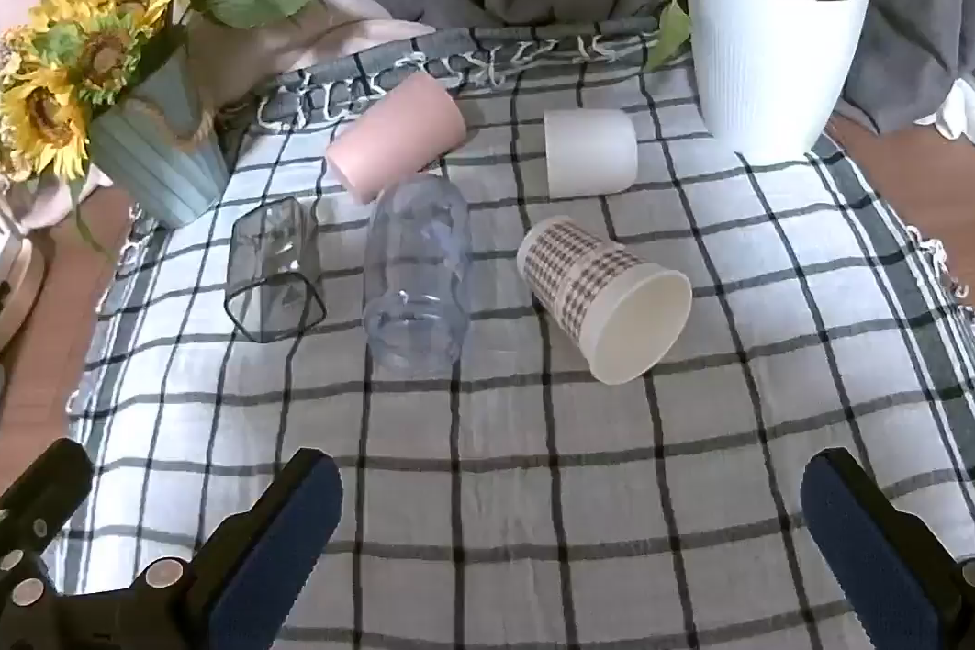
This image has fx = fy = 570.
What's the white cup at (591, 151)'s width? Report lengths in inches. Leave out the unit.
2.6
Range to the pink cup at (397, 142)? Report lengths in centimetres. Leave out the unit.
42.4
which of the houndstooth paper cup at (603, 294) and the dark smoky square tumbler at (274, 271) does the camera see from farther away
dark smoky square tumbler
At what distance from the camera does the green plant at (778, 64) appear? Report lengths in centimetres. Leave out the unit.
35.8
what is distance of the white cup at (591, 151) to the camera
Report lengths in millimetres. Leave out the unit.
385
